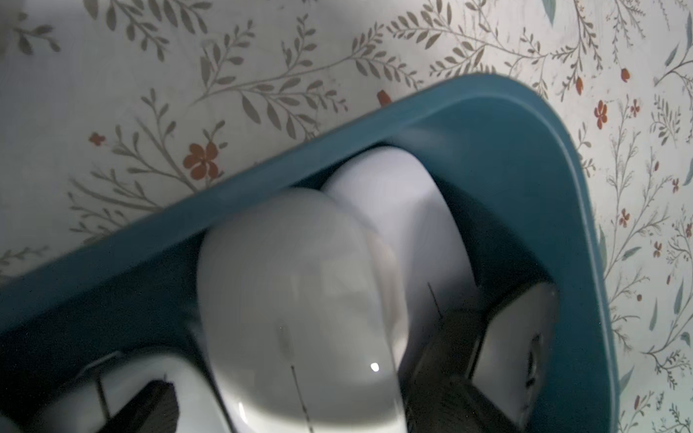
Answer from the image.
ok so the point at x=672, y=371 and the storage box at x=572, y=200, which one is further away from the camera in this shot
The point at x=672, y=371.
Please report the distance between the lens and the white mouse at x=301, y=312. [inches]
3.7 in.
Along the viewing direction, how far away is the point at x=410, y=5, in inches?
6.1 in.
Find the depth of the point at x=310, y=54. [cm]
13.1 cm.
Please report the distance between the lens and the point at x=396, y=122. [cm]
7.4 cm.
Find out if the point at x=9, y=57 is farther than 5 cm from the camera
Yes.
